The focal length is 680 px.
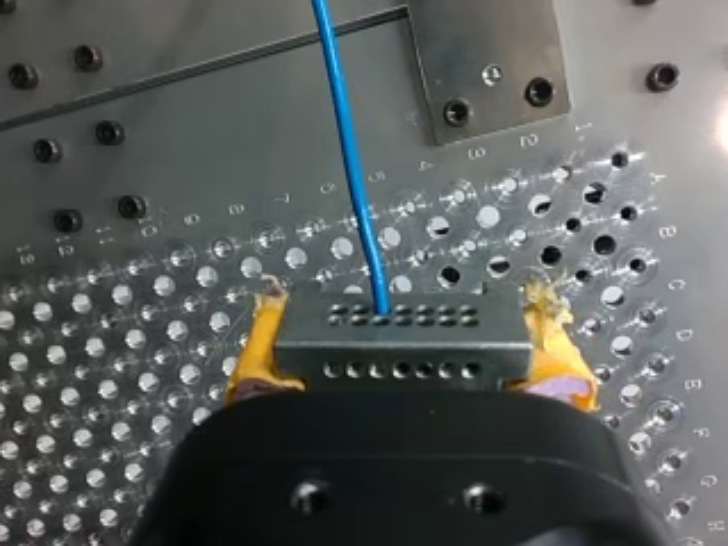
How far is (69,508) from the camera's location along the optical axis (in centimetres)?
33.1

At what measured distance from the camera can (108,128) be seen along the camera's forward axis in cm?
28.9

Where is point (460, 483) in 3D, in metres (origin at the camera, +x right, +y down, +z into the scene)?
(0.010, 0.022, 0.072)

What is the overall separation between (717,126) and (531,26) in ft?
0.251

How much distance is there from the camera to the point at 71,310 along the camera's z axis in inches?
12.23

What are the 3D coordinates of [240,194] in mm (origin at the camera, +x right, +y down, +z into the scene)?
(-51, -32, 284)

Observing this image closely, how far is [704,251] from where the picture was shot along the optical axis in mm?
250

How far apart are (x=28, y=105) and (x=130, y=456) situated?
159 millimetres

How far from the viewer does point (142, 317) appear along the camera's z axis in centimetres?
30.4

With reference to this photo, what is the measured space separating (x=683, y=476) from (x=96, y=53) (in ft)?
0.955

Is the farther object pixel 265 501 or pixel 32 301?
pixel 32 301

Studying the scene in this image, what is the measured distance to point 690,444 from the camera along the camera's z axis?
264 millimetres

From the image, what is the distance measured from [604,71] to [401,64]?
7.5cm

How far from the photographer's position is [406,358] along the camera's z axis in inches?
4.30

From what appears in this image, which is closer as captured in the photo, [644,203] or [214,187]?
[644,203]

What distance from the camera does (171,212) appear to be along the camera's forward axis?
0.292 metres

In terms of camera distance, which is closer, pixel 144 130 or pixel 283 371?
pixel 283 371
